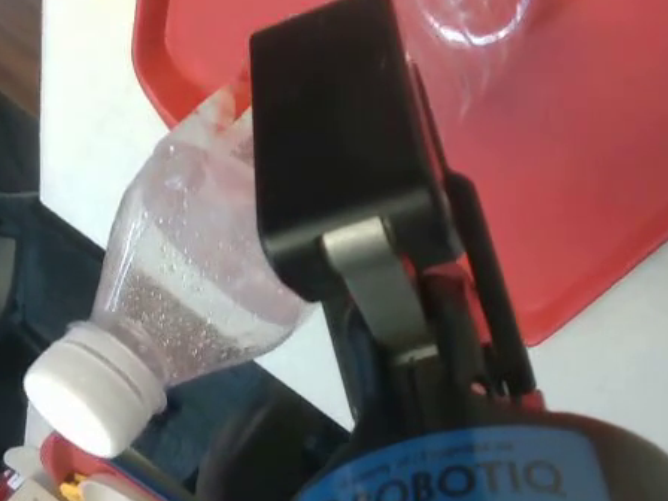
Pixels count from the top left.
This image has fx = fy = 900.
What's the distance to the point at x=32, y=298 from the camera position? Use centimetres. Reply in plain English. The point at x=32, y=298 is at a depth of 173.4 centimetres.
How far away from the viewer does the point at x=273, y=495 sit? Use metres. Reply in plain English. From the lens, the point at x=273, y=495 is about 1.716 metres away.
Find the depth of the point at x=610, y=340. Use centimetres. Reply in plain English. The point at x=610, y=340 lies at roughly 45.4 centimetres from the camera.
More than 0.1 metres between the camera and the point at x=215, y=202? Yes
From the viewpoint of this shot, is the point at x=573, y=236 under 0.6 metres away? Yes
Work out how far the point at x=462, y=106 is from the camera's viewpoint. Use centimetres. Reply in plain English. The point at x=462, y=106 is at a depth of 37.7 centimetres.
